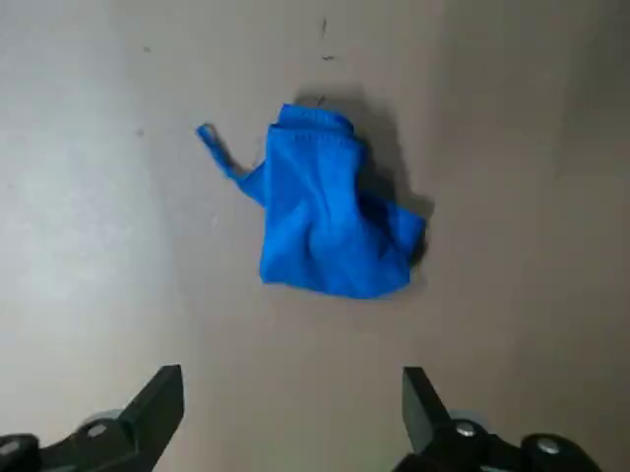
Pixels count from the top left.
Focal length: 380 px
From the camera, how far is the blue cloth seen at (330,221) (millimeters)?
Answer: 270 millimeters
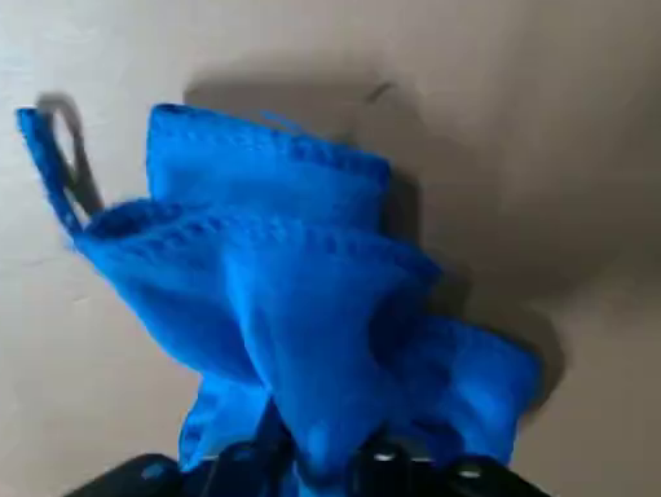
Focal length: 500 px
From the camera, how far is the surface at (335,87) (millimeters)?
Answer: 118 millimeters
